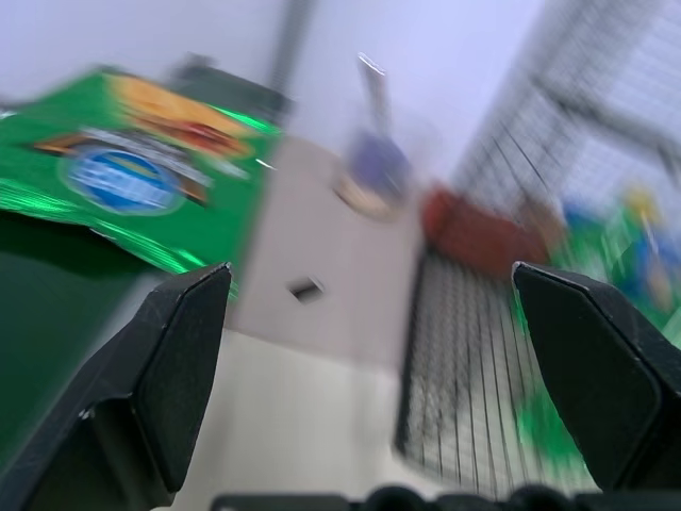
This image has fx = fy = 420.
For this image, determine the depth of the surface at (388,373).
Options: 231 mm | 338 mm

338 mm

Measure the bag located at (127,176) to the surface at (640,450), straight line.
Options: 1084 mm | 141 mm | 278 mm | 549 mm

278 mm

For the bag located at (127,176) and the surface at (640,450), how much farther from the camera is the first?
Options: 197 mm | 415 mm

197 mm

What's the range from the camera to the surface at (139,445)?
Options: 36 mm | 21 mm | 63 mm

63 mm

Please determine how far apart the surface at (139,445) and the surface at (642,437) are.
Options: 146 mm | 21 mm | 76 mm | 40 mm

76 mm

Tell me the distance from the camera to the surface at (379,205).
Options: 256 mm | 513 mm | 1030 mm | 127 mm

513 mm

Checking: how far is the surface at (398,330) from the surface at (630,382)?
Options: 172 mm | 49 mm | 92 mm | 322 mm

322 mm

